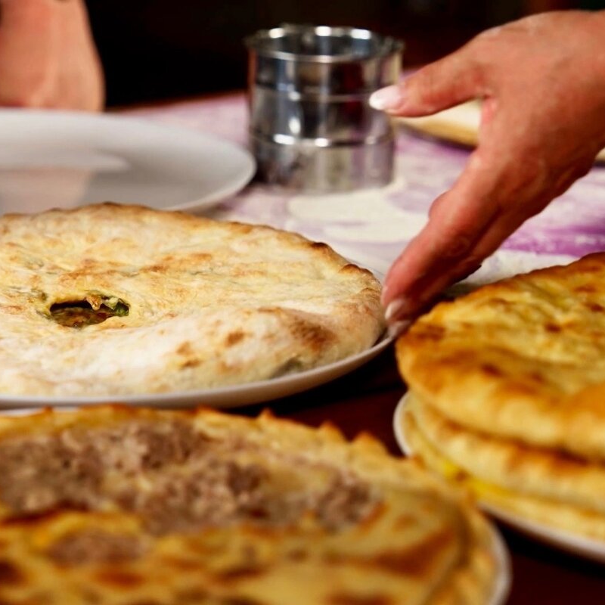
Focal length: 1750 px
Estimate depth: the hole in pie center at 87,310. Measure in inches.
35.3 inches
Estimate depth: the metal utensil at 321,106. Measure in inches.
46.7 inches
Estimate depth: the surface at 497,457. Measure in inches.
26.9 inches
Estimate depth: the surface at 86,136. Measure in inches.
51.4 inches
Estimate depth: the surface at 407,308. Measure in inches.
32.8 inches
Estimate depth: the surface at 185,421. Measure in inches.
28.3 inches
